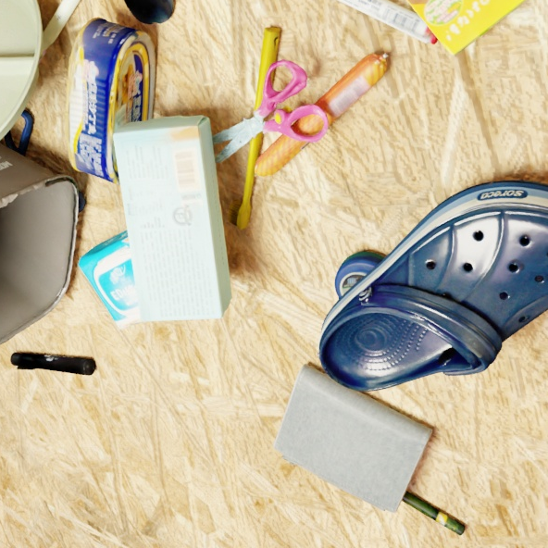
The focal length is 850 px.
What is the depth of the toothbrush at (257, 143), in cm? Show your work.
Opposite edges: (273, 26), (239, 229)
Physical size across the view ≈ 17.5 cm
Size in the image = √((273 - 239)² + (229 - 26)²) = 206 px
Distance = focal length · physical size / size in the image = 850 · 17.5 / 206 = 72.2 cm
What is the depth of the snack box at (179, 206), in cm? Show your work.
Opposite edges: (160, 117), (186, 319)
Physical size across the view ≈ 17.7 cm
Size in the image = √((186 - 160)² + (319 - 117)²) = 204 px
Distance = focal length · physical size / size in the image = 850 · 17.7 / 204 = 73.8 cm
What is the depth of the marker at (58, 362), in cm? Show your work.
Opposite edges: (10, 359), (96, 366)
Physical size across the view ≈ 10.4 cm
Size in the image = √((96 - 10)² + (366 - 359)²) = 86 px
Distance = focal length · physical size / size in the image = 850 · 10.4 / 86 = 102.8 cm
